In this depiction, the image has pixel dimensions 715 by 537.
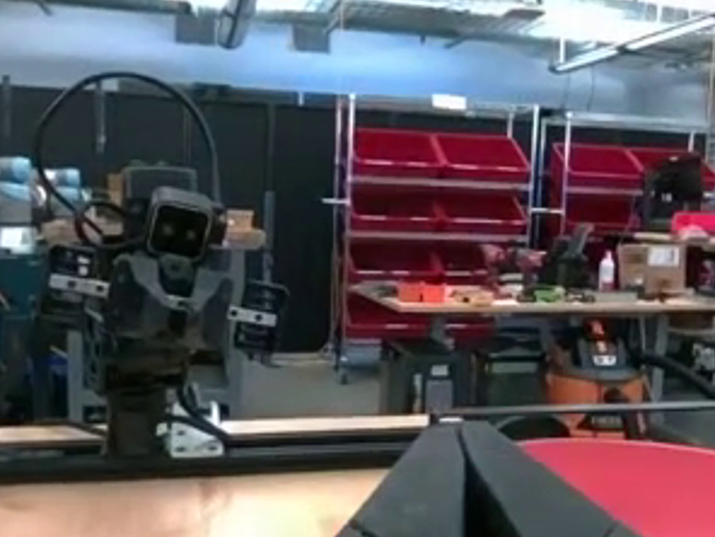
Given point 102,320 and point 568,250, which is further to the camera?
point 568,250

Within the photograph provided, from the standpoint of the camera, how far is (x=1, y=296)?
253.5 centimetres

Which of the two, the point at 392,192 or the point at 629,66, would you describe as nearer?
the point at 392,192

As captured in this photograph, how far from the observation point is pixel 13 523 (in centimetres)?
61.8

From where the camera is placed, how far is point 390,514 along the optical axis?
7.4 cm

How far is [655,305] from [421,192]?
168.2 cm

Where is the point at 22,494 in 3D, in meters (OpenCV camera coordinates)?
(-0.293, 0.199, 0.674)

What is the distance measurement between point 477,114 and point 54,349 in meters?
2.958

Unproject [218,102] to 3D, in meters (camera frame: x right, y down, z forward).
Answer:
(-0.797, -0.946, 4.578)

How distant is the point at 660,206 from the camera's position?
445.7cm

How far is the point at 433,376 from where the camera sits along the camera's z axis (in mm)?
2945

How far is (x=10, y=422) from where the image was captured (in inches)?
109.05

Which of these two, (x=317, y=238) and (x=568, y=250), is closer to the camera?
(x=568, y=250)

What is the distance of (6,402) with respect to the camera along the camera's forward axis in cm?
277.8

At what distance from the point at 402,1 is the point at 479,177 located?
142.8 cm

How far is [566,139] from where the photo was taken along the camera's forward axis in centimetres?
476.7

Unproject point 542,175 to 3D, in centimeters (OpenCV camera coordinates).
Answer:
(112.2, -55.6, 472.9)

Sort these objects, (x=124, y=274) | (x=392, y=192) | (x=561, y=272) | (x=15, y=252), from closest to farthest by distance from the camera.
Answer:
(x=124, y=274) → (x=15, y=252) → (x=561, y=272) → (x=392, y=192)

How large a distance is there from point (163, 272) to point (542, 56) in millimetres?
5400

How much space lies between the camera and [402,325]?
3.502 m

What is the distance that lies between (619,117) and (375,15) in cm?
177.2

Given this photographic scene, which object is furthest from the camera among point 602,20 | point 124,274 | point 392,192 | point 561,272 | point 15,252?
point 602,20

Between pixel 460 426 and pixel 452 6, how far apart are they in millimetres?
5391
